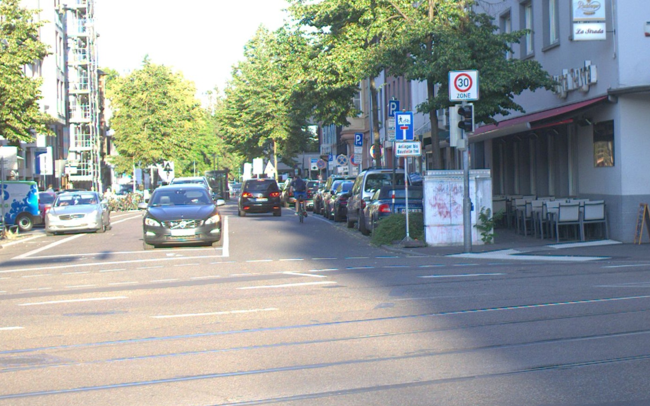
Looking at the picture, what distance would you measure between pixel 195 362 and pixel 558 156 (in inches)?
1194

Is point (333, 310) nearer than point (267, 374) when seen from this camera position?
No

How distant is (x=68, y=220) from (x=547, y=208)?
19.1 m

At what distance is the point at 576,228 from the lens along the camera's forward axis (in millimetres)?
36914

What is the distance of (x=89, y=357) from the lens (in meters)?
13.5

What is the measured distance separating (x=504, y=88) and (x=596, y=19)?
310 centimetres

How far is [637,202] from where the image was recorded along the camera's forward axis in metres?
33.5

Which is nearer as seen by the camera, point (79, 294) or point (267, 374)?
point (267, 374)

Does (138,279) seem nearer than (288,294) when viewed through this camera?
No

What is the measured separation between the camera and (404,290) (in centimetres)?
2051

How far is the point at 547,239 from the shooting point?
119ft

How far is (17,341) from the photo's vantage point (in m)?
14.8

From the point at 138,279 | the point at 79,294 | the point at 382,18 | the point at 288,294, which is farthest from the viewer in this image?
the point at 382,18

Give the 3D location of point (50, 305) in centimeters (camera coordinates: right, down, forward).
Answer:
(-339, 125, 1978)

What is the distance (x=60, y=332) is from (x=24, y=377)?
139 inches

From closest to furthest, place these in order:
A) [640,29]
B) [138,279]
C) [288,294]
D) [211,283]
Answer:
1. [288,294]
2. [211,283]
3. [138,279]
4. [640,29]

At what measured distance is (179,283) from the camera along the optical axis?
76.7 feet

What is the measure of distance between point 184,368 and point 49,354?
205cm

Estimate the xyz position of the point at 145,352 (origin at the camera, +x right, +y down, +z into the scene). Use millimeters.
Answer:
(-1542, 1272, 13723)

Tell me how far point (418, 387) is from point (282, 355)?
2.22 metres

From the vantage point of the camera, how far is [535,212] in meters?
40.0

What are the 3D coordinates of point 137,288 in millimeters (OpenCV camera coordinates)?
(-2632, 1198, 22461)

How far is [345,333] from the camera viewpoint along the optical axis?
49.2 ft
